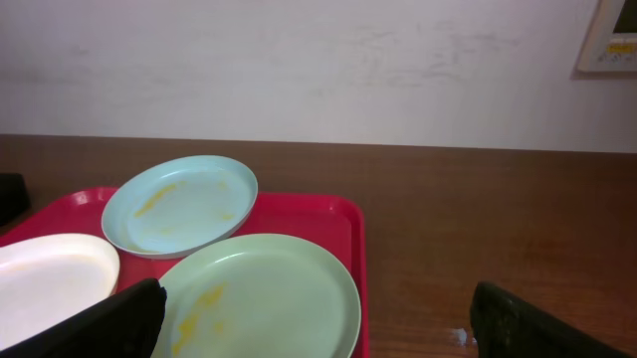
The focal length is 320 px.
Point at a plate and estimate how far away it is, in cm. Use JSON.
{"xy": [180, 207], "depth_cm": 42.4}
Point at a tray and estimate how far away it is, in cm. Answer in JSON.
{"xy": [319, 218], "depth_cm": 41.4}
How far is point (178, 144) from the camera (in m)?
0.636
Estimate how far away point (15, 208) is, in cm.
42.9
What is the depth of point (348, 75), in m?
0.567
